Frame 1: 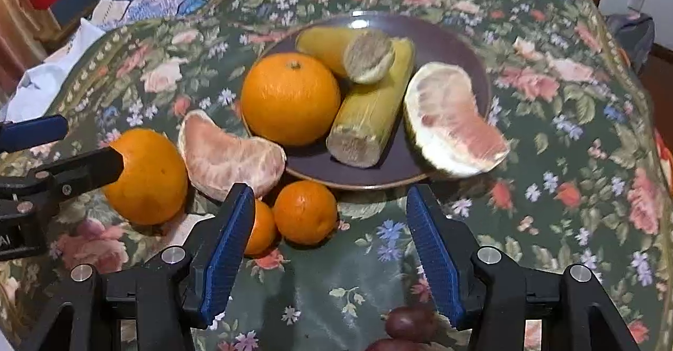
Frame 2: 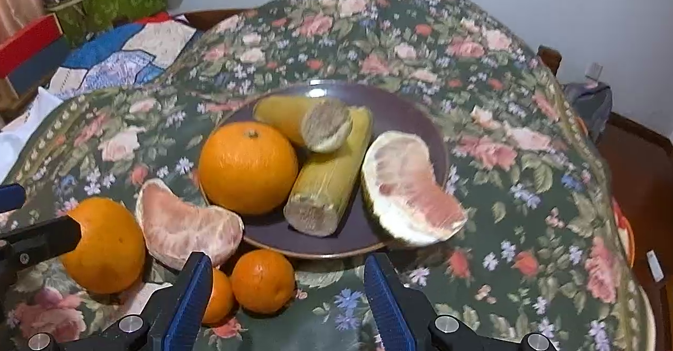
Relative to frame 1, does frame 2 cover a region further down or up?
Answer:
up
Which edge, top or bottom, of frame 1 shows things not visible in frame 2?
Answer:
bottom
